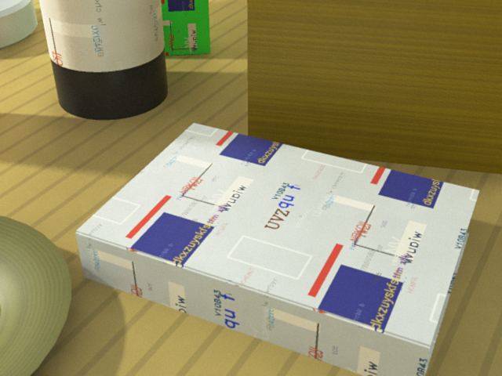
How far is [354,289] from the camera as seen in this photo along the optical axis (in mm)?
305

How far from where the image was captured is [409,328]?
28.5 centimetres

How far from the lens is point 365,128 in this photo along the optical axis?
0.440m

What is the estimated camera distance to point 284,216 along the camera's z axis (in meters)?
0.350

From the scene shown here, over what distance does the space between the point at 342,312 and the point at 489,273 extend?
11.2 centimetres

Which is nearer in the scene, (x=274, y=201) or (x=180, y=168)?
(x=274, y=201)

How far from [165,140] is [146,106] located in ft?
0.155

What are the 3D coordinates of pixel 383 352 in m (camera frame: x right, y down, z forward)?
(0.058, 0.072, 0.290)

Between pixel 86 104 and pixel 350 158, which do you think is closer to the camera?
pixel 350 158

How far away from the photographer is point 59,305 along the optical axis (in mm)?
321

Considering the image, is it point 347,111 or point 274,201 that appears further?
point 347,111

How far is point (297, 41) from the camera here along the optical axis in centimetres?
41.5

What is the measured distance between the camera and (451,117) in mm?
424

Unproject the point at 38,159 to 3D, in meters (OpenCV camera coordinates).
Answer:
(-0.147, -0.020, 0.456)

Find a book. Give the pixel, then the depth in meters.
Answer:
[288, 247], 0.329 meters

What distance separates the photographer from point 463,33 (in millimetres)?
392

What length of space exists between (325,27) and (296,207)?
122mm

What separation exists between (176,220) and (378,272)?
0.108 meters
